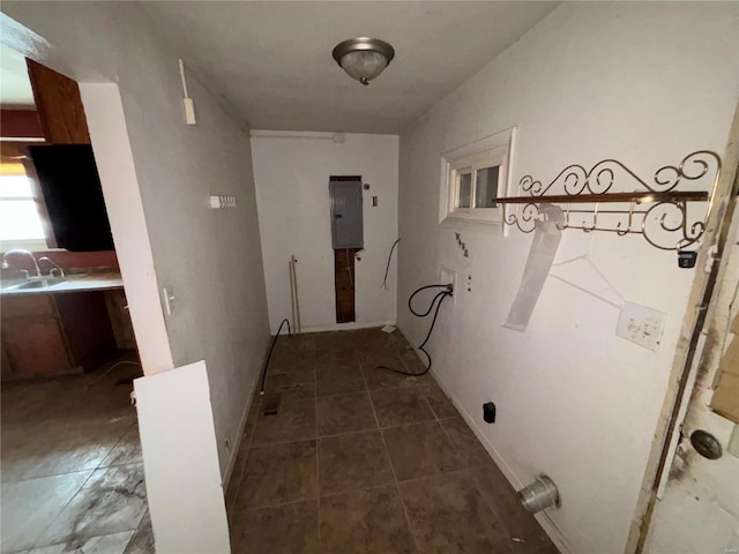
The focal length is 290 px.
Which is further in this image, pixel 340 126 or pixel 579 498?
pixel 340 126

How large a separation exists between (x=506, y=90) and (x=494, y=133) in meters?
0.20

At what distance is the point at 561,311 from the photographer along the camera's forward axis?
1.26m

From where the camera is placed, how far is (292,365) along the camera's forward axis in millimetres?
2939

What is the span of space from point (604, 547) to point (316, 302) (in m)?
3.06

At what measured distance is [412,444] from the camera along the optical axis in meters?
1.94

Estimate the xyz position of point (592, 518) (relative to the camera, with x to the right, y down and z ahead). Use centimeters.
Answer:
(92, 100, 118)

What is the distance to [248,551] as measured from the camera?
135 centimetres

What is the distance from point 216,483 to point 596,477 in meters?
1.62

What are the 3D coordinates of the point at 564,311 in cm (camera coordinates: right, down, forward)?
(85, 15, 125)

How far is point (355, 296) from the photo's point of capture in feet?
12.1

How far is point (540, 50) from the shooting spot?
4.13ft

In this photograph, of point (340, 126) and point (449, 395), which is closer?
point (449, 395)

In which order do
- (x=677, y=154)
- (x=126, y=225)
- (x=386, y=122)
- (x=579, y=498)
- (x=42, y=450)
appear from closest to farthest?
(x=677, y=154), (x=126, y=225), (x=579, y=498), (x=42, y=450), (x=386, y=122)

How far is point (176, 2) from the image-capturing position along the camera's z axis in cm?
107

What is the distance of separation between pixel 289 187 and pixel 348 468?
2759 mm

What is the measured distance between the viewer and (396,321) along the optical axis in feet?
12.5

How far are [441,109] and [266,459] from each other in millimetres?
2791

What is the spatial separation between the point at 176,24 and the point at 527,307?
200 cm

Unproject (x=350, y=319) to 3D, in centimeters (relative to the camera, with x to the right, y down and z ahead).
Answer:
(-25, 55, 376)

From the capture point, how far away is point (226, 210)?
2.12m

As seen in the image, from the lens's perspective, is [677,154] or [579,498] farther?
[579,498]

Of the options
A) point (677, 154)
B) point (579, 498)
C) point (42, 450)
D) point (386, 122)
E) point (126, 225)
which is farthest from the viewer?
point (386, 122)
